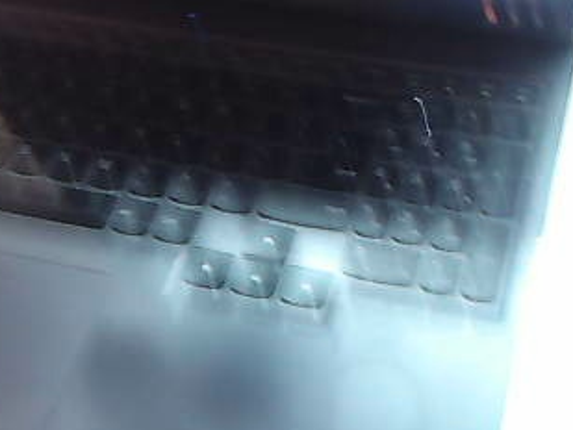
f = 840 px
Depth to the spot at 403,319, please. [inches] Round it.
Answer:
12 in from the camera.
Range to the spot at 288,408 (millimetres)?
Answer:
That's 297 mm.
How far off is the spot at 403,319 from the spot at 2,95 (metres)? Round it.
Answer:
I'd say 0.22 m.
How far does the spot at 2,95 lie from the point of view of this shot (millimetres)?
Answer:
406 mm or so.
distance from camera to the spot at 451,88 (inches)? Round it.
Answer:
14 in from the camera.
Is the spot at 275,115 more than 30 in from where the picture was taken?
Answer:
Nope.
